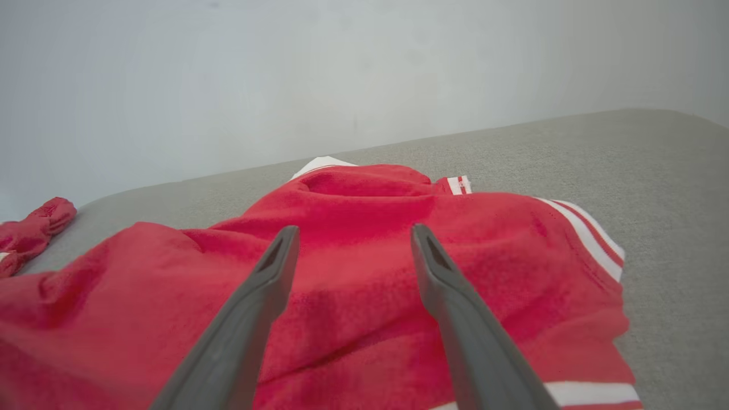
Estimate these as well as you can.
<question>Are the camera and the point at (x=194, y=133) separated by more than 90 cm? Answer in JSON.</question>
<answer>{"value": false}</answer>
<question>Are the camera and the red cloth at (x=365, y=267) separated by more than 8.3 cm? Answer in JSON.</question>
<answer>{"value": true}</answer>
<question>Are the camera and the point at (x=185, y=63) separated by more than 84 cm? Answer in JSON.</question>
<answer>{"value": false}</answer>
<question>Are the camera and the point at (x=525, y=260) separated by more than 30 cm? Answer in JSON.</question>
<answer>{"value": false}</answer>
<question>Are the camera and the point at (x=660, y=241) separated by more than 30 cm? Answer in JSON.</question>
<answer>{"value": false}</answer>
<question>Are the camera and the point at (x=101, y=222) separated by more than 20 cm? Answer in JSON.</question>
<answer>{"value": true}</answer>
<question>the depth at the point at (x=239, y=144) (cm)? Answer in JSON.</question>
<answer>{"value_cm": 61.4}</answer>
